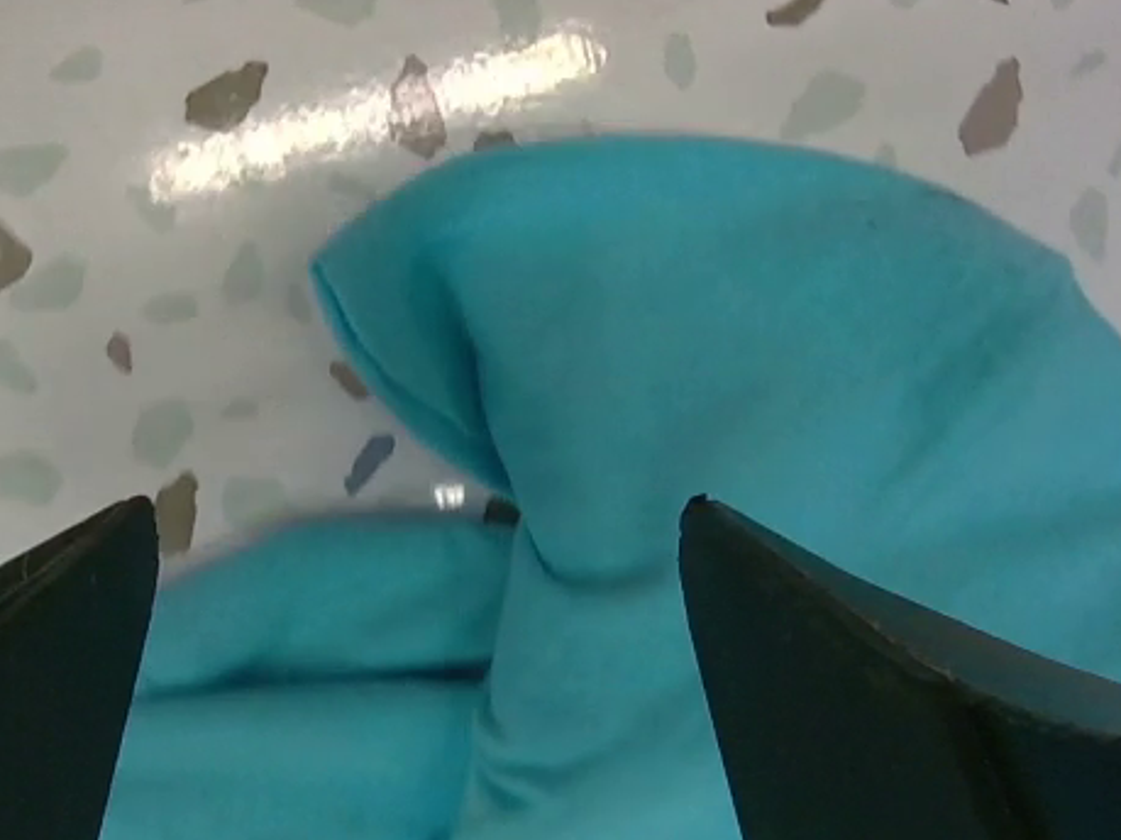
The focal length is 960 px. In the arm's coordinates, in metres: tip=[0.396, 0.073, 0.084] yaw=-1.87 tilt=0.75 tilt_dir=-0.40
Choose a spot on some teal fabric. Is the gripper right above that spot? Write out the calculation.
Teal fabric: at (418, 750)
Going straight down, the gripper lands at: (393, 448)
Offset right in the picture ≈ 0.004 m
Offset up in the picture ≈ -0.065 m
Picture right, in the arm's axes = (cos(yaw), sin(yaw)) = (cos(-1.87), sin(-1.87)) = (-0.295, -0.956)
Picture up, in the arm's axes = (-sin(yaw), cos(yaw)) = (0.956, -0.295)
Move = offset right · picture right + offset up · picture up = 0.004 · (-0.295, -0.956) + (-0.065) · (0.956, -0.295) = (-0.063, 0.015) m
Target = tip + move = (0.396, 0.073) + (-0.063, 0.015) = (0.333, 0.088) m
Length of the move = √((-0.063)² + 0.015²) = 0.065 m
Lined up (within 0.02 m)? 0.065 ≥ 0.02, so no
